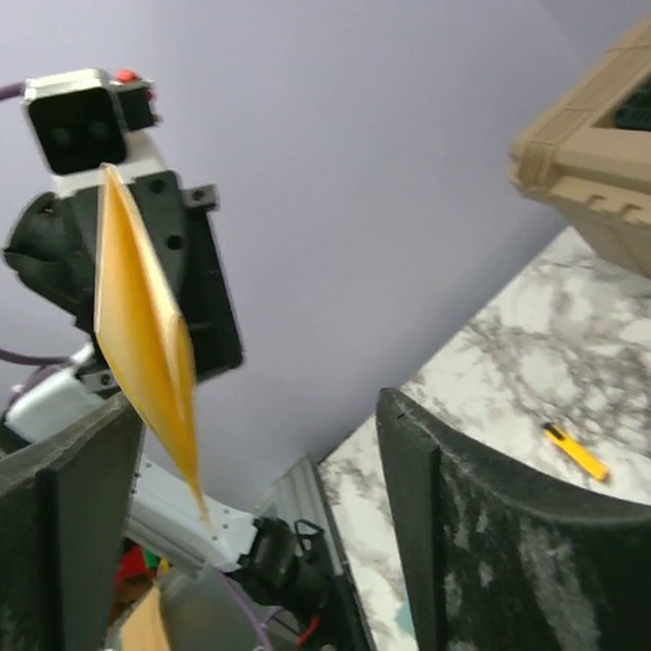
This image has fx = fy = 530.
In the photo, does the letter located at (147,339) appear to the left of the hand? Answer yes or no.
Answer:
Yes.
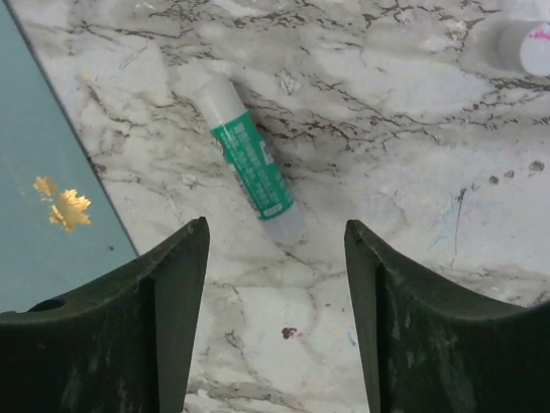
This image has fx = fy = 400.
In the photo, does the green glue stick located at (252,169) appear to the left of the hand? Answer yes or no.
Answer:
Yes.
